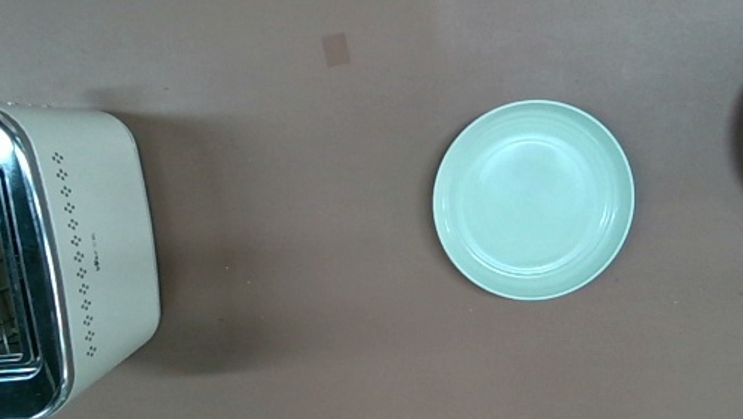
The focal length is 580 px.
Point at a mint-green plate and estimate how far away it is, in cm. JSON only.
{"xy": [532, 203], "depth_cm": 58.5}
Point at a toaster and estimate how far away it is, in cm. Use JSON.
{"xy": [42, 297], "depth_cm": 42.7}
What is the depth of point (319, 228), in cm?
59.9
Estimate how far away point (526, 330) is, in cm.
61.3
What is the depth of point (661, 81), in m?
0.571
